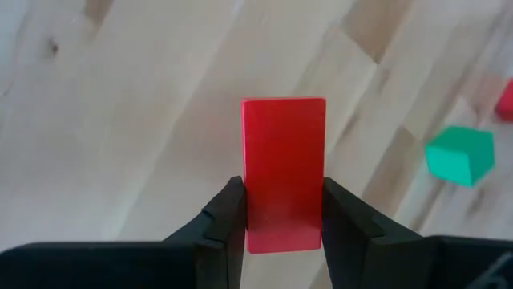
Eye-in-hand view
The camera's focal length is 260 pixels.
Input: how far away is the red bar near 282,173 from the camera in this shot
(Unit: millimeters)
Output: 94 millimeters
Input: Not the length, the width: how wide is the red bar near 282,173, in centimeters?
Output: 2.9 centimeters
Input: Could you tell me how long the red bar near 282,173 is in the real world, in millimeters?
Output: 57 millimeters
